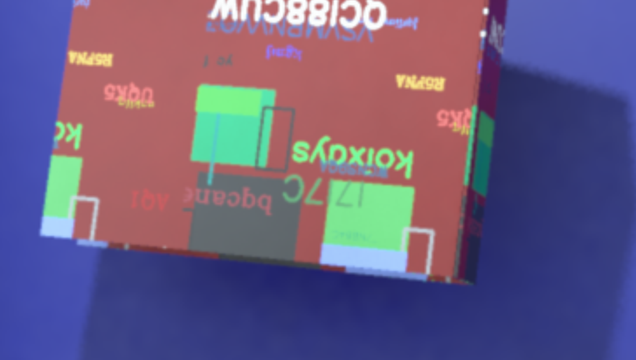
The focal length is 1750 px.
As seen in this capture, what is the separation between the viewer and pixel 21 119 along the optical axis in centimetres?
64.4

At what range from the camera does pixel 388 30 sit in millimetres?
527

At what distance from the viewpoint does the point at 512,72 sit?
2.073ft

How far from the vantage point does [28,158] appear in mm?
639

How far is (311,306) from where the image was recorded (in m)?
0.611

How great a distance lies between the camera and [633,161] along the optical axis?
617 mm

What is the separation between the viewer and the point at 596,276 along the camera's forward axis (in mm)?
605

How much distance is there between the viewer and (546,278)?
607 mm

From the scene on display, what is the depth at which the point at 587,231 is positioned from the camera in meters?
0.610
